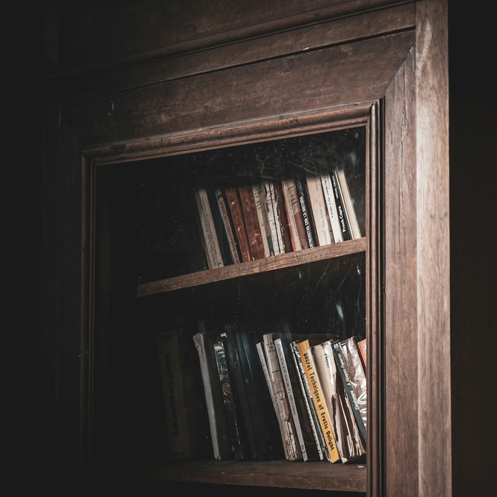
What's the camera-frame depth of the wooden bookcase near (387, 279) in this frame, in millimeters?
1595 millimeters
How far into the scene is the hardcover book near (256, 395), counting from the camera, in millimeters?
1796 millimeters
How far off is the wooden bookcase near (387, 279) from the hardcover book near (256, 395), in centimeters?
35.5 centimeters
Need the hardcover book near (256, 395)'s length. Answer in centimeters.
24.5 centimeters
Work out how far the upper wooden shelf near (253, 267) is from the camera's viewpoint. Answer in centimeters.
176.2 centimeters
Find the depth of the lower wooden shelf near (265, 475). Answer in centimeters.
172.3 centimeters
